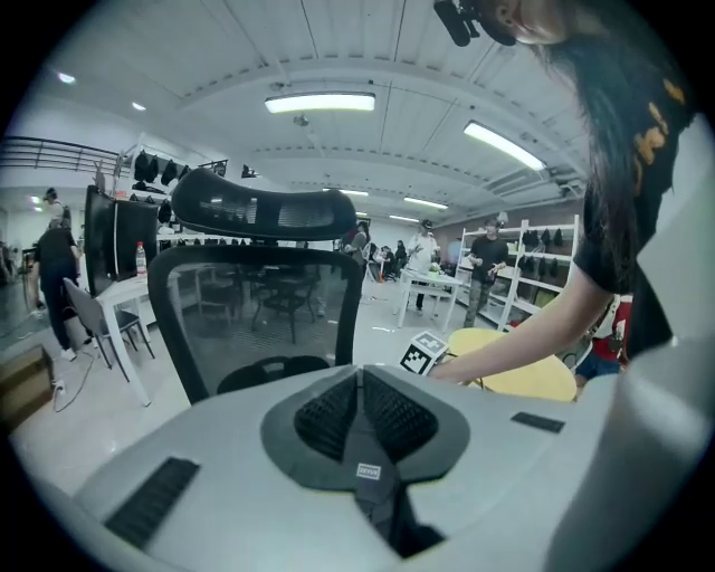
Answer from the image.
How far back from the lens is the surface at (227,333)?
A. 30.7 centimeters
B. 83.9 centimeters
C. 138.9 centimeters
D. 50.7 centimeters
A.
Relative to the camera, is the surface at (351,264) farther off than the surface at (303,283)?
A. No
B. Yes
B.
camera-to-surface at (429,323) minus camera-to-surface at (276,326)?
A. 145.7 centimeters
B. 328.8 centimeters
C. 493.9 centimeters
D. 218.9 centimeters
D.
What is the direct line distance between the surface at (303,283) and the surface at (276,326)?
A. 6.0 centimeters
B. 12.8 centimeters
B.
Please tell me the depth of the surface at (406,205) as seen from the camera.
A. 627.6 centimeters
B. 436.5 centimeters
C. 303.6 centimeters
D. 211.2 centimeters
B.
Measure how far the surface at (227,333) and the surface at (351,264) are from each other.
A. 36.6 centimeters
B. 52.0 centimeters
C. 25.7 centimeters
A.
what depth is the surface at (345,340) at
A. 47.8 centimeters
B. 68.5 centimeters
A.
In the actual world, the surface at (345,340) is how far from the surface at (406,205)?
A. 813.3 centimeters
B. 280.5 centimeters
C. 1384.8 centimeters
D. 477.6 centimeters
D.
